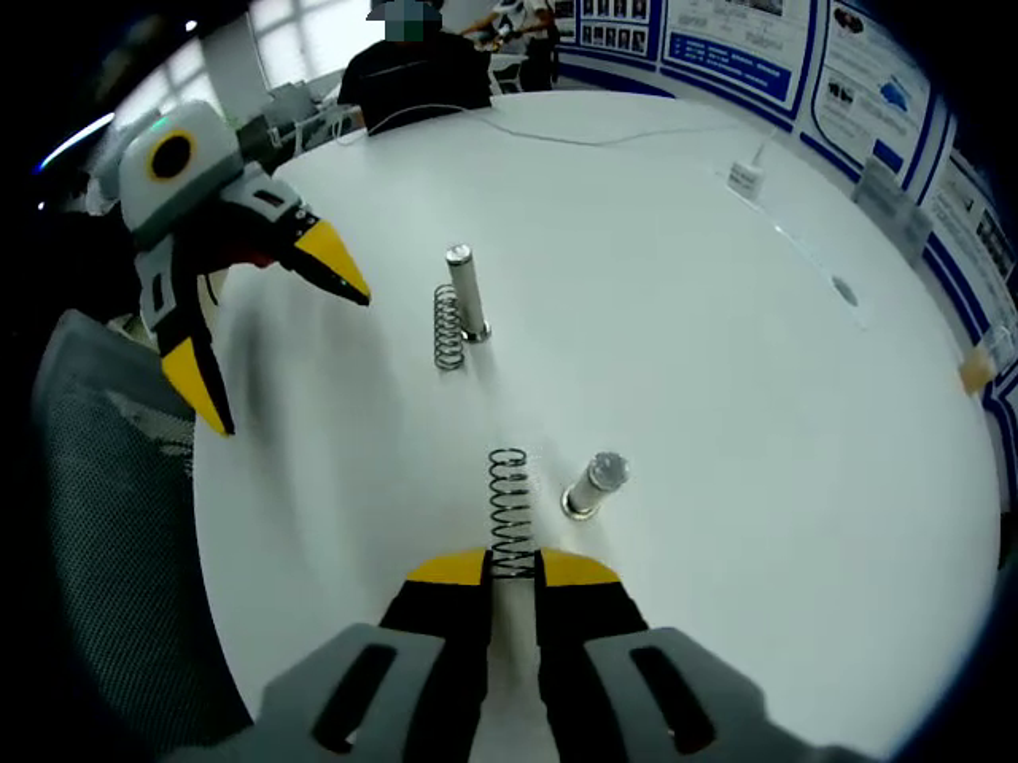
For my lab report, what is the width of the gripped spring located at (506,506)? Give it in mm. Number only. 18
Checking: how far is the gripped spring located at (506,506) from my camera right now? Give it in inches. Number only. 5.6
